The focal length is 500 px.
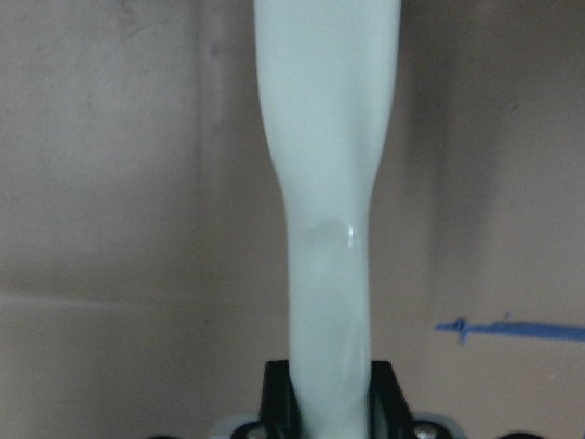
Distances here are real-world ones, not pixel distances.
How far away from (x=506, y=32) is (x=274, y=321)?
7.76 inches

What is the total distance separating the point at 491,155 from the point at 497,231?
4.4 cm

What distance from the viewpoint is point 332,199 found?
0.142 meters

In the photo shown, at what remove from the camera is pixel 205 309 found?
29.6cm

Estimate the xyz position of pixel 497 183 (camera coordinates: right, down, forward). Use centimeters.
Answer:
(10.9, -1.9, 26.4)

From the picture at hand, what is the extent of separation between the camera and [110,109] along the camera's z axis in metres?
0.259

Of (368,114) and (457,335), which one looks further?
(457,335)

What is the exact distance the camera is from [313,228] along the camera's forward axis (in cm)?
14.3

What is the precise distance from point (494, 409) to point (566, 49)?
0.214 m

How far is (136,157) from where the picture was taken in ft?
0.876

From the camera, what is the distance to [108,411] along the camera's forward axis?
0.327m

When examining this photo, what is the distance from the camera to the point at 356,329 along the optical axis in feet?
0.468

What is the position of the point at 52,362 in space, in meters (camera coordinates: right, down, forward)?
(-0.150, 0.090, 0.315)

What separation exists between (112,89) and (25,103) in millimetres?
47

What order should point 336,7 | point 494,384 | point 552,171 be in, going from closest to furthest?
point 336,7
point 552,171
point 494,384

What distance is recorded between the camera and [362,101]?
137 millimetres

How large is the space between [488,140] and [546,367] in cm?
14.7

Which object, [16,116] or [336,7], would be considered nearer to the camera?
[336,7]

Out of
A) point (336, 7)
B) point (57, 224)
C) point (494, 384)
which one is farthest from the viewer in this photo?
point (494, 384)

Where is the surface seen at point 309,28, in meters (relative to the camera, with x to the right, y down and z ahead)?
(0.005, -0.051, 0.133)

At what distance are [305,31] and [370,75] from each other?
2.1 cm

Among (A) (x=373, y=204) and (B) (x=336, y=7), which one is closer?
(B) (x=336, y=7)

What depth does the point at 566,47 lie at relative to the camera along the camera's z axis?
23.9 cm
